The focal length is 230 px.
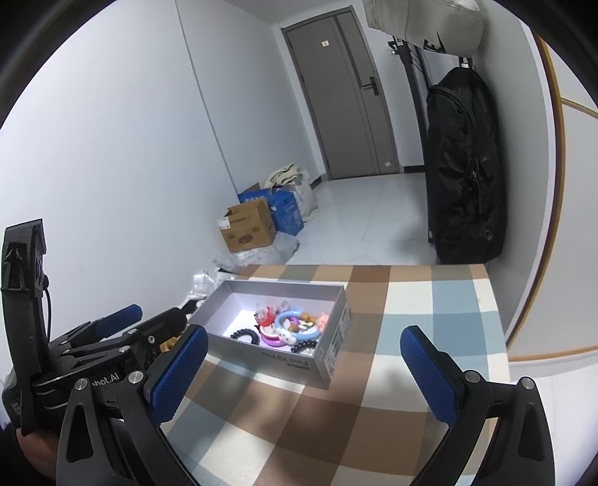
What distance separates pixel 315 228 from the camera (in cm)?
155.2

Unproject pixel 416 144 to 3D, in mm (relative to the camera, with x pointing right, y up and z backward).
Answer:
(1129, 1176, -1937)

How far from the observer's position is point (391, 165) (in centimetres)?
218.5

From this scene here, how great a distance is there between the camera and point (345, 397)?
0.192 metres

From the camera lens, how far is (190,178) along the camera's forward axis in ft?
3.533

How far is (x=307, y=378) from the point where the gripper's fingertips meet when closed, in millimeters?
108

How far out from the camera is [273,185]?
58.51 inches

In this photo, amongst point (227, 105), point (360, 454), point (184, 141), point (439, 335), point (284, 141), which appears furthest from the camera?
point (284, 141)

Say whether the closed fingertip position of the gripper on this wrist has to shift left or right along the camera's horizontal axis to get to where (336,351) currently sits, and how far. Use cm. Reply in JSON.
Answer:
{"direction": "right", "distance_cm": 3.1}

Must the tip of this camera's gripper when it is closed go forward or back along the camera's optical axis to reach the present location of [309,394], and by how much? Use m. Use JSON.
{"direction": "forward", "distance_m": 0.076}

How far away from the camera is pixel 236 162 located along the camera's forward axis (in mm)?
1392

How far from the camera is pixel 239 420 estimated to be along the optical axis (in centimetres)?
19.1

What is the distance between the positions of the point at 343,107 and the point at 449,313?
2436 millimetres

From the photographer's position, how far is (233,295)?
0.335m

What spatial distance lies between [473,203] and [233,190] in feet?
4.358

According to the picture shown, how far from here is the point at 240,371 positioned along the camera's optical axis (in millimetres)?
250

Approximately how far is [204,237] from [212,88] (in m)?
0.993

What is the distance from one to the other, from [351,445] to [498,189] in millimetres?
466

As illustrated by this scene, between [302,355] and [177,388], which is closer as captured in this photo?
[177,388]

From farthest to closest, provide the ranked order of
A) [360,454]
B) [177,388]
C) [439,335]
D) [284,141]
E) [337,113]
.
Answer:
[337,113], [284,141], [439,335], [360,454], [177,388]

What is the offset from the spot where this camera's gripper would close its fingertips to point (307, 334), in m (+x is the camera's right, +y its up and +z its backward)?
(0.001, -0.049, -0.124)

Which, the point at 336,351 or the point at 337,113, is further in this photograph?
the point at 337,113

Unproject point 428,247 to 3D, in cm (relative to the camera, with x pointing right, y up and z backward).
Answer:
(61.2, 6.0, -102.9)

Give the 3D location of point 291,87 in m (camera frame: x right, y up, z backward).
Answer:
(-0.144, 1.848, -1.964)

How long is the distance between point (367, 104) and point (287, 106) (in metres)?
0.805

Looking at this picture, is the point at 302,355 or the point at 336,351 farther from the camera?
the point at 336,351

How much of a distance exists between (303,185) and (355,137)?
110.5 cm
